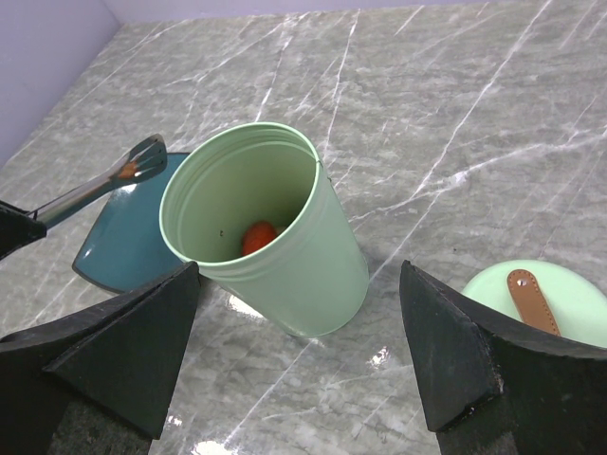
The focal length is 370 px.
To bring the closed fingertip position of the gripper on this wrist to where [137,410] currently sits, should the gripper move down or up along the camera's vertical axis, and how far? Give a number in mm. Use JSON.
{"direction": "down", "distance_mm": 31}

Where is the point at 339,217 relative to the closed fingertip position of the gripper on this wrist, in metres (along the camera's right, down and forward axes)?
(0.024, -0.024, 0.096)

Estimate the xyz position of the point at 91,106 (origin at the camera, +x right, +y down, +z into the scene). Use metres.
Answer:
(-0.385, -0.209, 0.650)

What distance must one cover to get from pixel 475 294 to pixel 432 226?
81 millimetres

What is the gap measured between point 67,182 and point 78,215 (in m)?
0.08

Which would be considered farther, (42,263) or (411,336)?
(42,263)

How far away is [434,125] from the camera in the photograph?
15.58 inches

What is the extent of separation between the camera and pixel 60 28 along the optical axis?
2.330 ft

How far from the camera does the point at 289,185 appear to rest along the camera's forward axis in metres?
0.30

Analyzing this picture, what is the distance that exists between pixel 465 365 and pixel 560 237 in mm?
276

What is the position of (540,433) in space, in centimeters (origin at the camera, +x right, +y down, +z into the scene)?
(3.8, 3.4, 6.0)

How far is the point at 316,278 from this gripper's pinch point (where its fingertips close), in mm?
98

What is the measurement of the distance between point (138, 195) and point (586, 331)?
465 mm

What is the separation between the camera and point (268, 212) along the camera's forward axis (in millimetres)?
321

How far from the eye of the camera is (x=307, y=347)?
0.32 metres

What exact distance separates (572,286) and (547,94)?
215 mm

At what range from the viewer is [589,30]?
39.3 centimetres

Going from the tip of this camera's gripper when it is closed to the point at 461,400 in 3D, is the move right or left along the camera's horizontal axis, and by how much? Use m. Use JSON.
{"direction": "right", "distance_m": 0.040}

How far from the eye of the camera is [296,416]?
29.7cm

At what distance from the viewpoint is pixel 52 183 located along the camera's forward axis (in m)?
0.57

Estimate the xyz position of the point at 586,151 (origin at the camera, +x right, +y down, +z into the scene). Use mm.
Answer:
(246, -66, 329)

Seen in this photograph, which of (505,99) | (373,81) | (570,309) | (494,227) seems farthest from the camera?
(373,81)

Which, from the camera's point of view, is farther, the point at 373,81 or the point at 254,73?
the point at 254,73

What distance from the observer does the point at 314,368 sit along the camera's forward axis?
312 mm

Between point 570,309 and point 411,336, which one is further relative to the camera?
point 570,309

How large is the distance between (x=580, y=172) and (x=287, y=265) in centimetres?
27.9

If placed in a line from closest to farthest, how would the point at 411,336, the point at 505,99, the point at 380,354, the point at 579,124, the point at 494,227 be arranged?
the point at 411,336 → the point at 380,354 → the point at 494,227 → the point at 579,124 → the point at 505,99
